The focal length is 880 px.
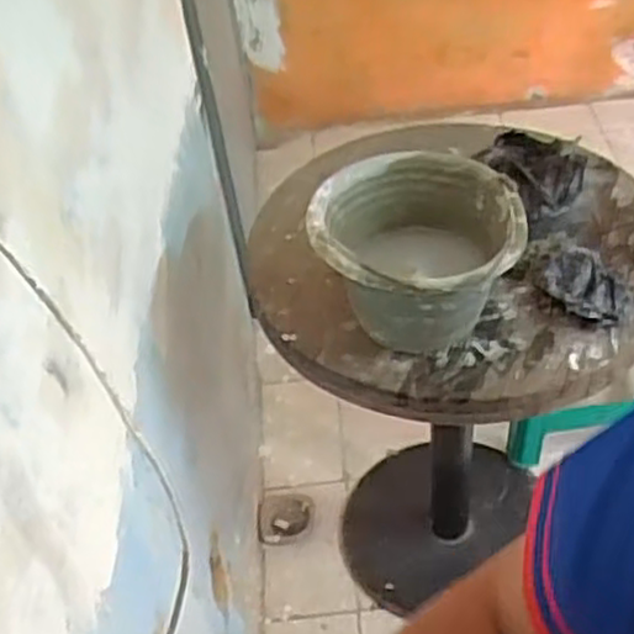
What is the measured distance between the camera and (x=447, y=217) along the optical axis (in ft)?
3.718

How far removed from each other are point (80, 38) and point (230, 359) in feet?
2.978

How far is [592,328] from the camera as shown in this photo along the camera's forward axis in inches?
42.32

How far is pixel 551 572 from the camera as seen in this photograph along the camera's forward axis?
0.343 meters

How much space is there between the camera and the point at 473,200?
1.105 meters

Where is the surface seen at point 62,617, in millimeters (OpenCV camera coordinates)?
(-198, 236, 707)

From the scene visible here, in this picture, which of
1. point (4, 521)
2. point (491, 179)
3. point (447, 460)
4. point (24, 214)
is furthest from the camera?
point (447, 460)

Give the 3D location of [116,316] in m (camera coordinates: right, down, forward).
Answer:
(-0.215, 0.000, 0.981)

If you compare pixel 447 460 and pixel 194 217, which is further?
pixel 447 460

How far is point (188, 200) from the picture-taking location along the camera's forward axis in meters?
1.524

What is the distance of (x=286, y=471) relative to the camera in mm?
1956

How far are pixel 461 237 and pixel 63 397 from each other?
57.5 centimetres

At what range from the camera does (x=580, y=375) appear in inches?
41.14

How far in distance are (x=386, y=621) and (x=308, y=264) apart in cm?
77.6

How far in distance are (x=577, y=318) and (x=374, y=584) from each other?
0.833 meters

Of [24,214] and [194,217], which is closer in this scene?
[24,214]

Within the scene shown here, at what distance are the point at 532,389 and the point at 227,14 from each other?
80.60 inches

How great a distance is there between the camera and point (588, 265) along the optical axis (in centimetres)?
109.9

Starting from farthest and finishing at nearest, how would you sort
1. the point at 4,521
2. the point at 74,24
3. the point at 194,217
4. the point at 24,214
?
the point at 194,217
the point at 74,24
the point at 24,214
the point at 4,521

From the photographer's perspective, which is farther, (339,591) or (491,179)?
(339,591)

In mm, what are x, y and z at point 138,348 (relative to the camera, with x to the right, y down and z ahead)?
(-206, 38, 1058)

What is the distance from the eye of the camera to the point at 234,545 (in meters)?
1.598

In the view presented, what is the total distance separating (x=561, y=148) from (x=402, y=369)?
41.4cm
